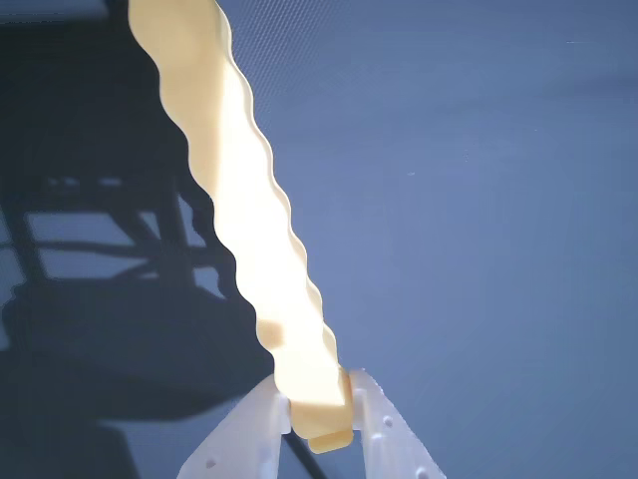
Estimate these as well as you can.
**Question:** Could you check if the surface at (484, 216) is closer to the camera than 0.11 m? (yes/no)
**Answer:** No

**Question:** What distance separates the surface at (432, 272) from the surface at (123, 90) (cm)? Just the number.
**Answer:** 10.1

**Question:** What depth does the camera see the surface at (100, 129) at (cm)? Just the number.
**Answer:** 13.7

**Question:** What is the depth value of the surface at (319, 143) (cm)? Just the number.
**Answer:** 14.3

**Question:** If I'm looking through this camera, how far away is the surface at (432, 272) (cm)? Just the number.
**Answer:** 15.2

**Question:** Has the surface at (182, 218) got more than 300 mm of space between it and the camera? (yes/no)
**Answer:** No

